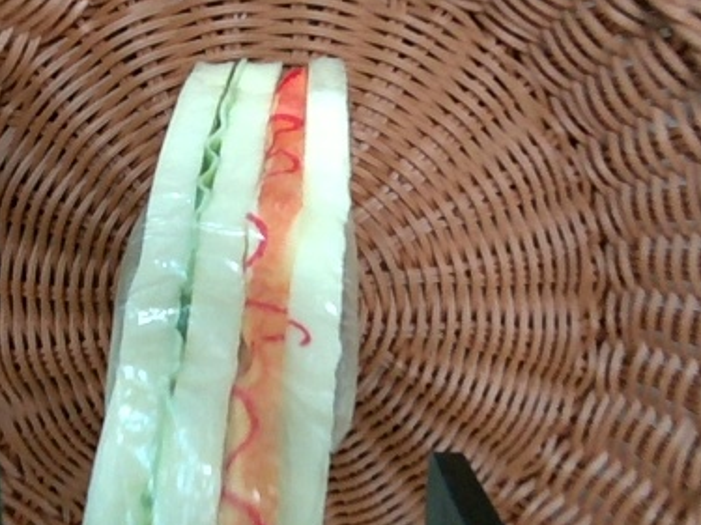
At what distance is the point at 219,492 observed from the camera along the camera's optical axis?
0.466ft

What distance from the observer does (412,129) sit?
0.24 m

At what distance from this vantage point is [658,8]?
0.626 ft

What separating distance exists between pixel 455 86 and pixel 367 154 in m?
0.04

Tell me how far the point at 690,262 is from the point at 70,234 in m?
0.19

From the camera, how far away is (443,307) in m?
0.25

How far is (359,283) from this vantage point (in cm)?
24.5

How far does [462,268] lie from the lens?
0.809ft

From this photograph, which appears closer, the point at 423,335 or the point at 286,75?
the point at 286,75

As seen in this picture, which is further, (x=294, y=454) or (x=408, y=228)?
(x=408, y=228)

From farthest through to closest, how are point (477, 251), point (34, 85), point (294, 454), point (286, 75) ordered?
point (477, 251) > point (34, 85) > point (286, 75) > point (294, 454)

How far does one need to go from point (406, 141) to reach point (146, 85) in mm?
87

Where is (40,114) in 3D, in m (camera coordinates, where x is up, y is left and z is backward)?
(0.048, 0.100, -0.223)

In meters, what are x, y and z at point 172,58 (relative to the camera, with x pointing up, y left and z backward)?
(0.065, 0.057, -0.226)

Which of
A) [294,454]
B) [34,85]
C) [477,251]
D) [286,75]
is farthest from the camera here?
[477,251]

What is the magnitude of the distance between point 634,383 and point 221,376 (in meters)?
0.15

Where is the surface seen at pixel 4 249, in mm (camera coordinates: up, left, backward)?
(4, 115, -231)

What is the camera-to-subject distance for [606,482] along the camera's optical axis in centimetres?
24.7

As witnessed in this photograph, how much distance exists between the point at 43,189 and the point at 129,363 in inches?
4.17

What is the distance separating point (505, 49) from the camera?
0.774 feet

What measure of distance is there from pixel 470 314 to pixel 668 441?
0.07m

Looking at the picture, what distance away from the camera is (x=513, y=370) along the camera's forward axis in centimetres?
25.6

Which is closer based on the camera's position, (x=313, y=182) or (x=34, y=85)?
(x=313, y=182)
